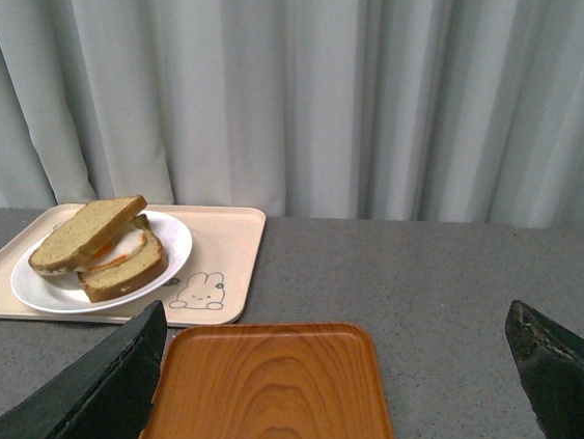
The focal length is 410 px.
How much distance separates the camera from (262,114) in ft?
2.022

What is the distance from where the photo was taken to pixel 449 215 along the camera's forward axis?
69.5cm

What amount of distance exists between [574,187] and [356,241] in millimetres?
363

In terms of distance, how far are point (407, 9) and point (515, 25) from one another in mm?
142

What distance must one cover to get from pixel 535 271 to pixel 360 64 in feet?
1.241

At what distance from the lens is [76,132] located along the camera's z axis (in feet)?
2.172

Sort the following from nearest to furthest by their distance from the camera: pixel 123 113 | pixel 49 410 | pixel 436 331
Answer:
pixel 49 410, pixel 436 331, pixel 123 113

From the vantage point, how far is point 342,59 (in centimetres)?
56.8

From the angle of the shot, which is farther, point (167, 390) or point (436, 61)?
point (436, 61)

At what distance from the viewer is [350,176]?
0.658 metres

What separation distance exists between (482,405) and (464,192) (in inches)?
14.45

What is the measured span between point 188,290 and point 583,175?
629mm

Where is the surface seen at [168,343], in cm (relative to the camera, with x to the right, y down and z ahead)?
(-13.9, 13.9, 46.6)

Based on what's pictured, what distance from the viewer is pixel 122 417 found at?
8.0 cm

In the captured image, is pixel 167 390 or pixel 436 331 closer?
pixel 167 390

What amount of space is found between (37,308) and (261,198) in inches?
14.01

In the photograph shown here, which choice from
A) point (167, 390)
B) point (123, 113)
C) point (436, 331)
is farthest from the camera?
point (123, 113)

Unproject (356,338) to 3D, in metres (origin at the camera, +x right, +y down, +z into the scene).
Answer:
(0.071, 0.132, 0.458)

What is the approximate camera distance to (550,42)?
56.6cm

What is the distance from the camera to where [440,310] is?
50.3 centimetres

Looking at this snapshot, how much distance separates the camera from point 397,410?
15.28 inches

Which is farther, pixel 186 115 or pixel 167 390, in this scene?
pixel 186 115

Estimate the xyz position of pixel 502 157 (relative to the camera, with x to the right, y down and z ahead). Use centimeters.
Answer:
(33.9, -10.0, 66.0)
